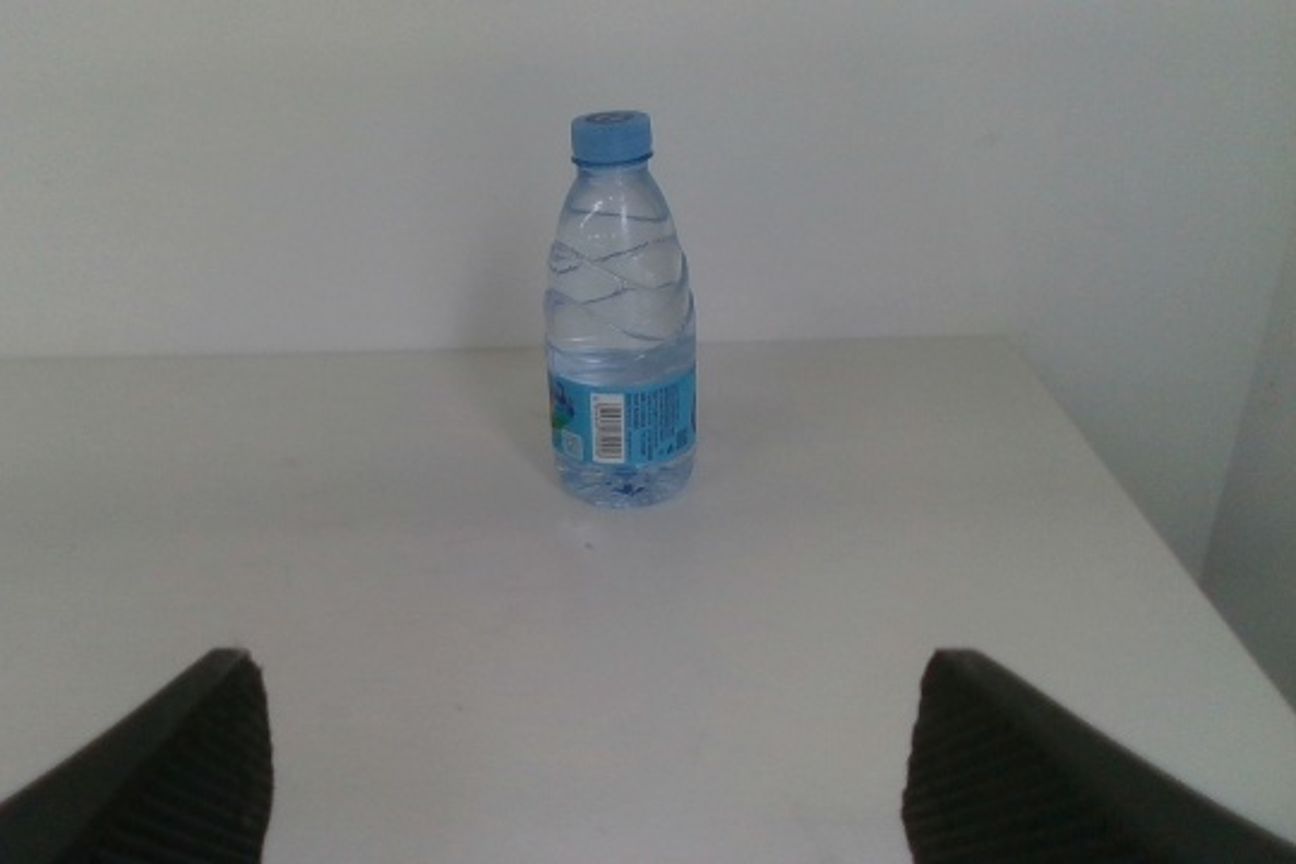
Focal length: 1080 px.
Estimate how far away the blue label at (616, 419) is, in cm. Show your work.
True span ≈ 6.3 cm
Edges: (554, 423), (695, 416)
Span in pixels = √((695 − 554)² + (423 − 416)²) = 141 px
Distance = focal length × true span ÷ span in pixels = 1080 × 6.3 ÷ 141 = 48.3 cm
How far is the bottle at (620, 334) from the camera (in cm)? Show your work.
True span ≈ 16.9 cm
Edges: (620, 111), (620, 505)
Span in pixels = 505 − 111 = 394 px
Distance = focal length × true span ÷ span in pixels = 1080 × 16.9 ÷ 394 = 46.3 cm
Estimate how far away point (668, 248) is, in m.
0.45
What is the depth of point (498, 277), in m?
0.64
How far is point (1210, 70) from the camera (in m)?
0.56
